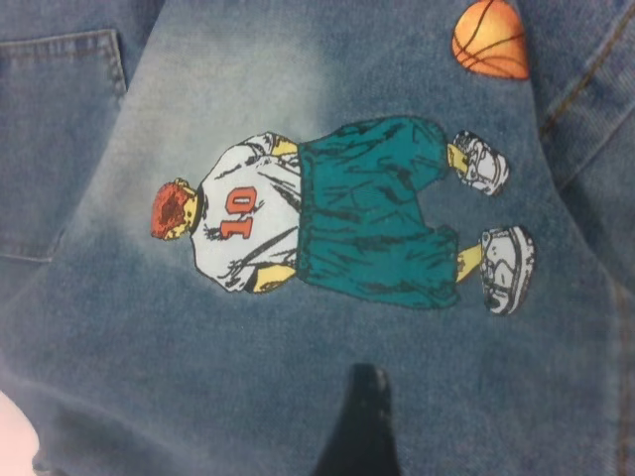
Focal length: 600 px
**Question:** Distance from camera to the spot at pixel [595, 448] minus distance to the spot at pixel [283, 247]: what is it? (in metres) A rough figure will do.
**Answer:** around -0.05 metres

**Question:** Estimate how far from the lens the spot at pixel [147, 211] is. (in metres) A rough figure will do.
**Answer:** around 0.26 metres

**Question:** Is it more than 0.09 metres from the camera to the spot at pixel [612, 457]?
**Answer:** yes

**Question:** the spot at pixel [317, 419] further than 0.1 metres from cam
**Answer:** yes

